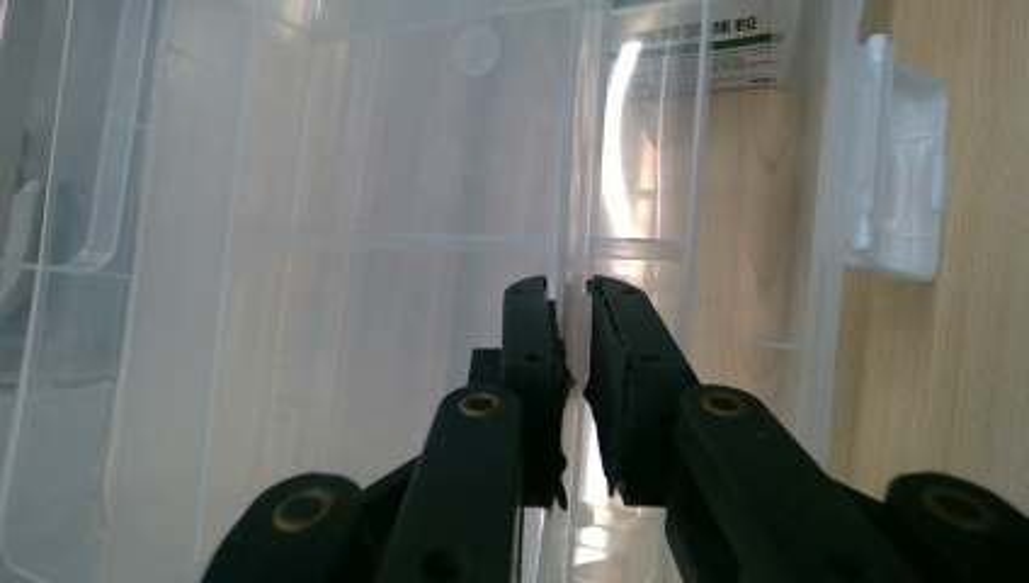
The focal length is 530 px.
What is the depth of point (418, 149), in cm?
21.1
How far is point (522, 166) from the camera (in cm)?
19.6
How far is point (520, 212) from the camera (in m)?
0.20
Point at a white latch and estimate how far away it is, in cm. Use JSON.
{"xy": [884, 103], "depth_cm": 14.8}
